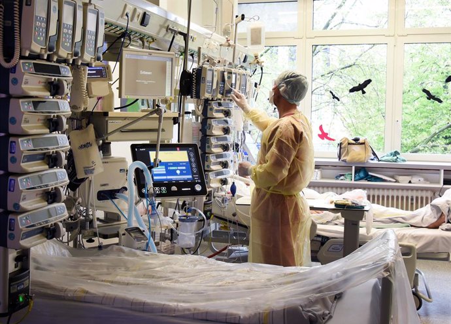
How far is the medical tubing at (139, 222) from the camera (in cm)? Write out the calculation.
Edge pixels: (120, 193), (150, 251)
Physical span: about 28.7 cm
Span in pixels = sqrt((150 - 120)^2 + (251 - 193)^2) = 65 px
Focal length: about 530 px
Depth = focal length * physical span / span in pixels = 530 * 28.7 / 65 = 234.0 cm
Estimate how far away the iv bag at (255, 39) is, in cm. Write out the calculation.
Edge pixels: (256, 21), (256, 53)
Physical span: about 31.6 cm
Span in pixels = 53 - 21 = 32 px
Depth = focal length * physical span / span in pixels = 530 * 31.6 / 32 = 523.4 cm
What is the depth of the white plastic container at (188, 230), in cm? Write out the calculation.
Edge pixels: (188, 215), (184, 248)
Physical span: about 17.2 cm
Span in pixels = sqrt((188 - 184)^2 + (248 - 215)^2) = 33 px
Depth = focal length * physical span / span in pixels = 530 * 17.2 / 33 = 276.2 cm
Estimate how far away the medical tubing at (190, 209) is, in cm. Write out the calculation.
Edge pixels: (169, 223), (207, 223)
Physical span: about 18.3 cm
Span in pixels = 207 - 169 = 38 px
Depth = focal length * physical span / span in pixels = 530 * 18.3 / 38 = 255.2 cm
